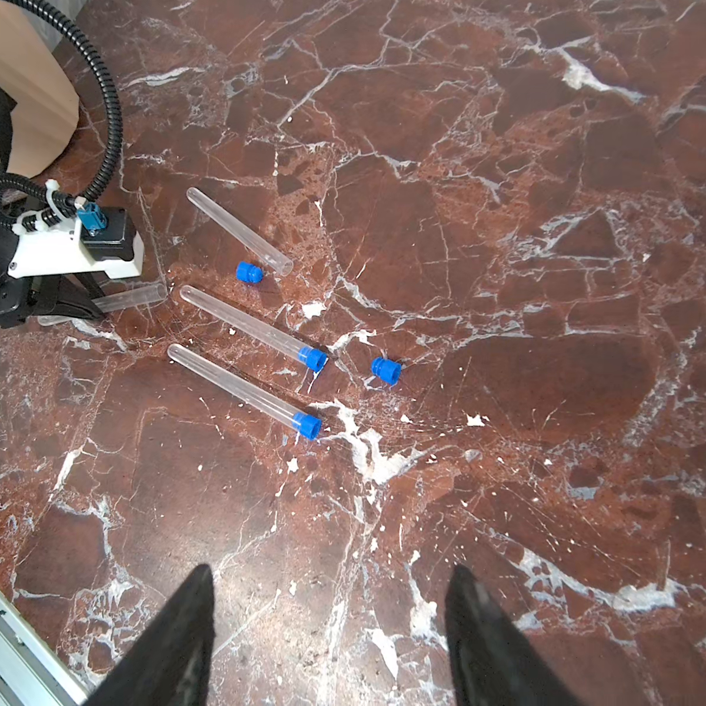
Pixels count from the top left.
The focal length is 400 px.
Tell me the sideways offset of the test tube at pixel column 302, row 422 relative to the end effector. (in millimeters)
Left 21 mm.
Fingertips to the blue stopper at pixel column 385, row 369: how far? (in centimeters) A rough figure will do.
22 cm.
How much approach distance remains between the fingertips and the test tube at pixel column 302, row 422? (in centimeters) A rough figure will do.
19 cm.
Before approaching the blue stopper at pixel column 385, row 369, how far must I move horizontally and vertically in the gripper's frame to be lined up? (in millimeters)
Right 42 mm, down 57 mm.
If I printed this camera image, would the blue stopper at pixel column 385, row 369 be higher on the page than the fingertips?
Yes.
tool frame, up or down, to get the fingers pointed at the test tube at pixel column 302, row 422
Down.
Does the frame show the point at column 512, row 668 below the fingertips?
Yes.
